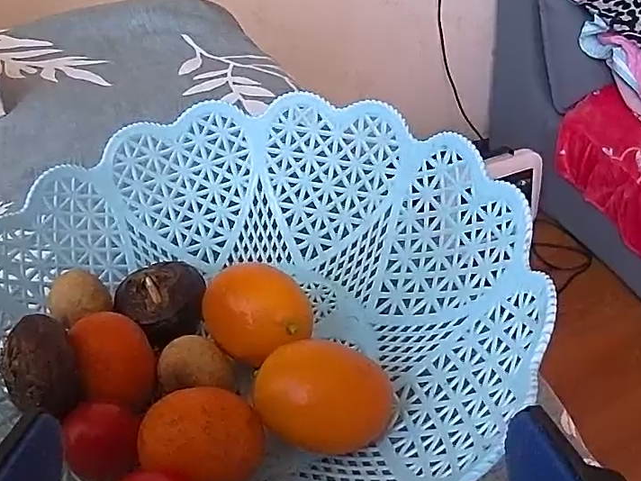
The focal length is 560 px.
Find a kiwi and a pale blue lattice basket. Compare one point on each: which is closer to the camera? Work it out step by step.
Kiwi: pixel (193, 361), depth ~ 18.4 cm
Pale blue lattice basket: pixel (398, 235), depth ~ 22.2 cm
Comparison: 18.4 < 22.2
Closer: kiwi
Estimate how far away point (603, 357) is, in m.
1.064
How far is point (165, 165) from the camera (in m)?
0.256
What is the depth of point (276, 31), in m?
1.259
